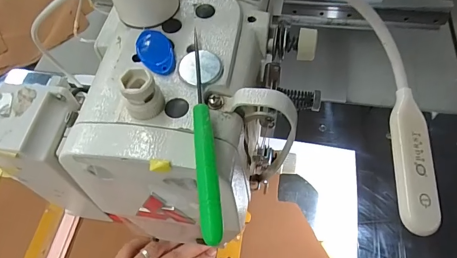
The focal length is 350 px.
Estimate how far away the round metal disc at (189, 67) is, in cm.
19.0
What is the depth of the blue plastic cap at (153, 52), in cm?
19.8
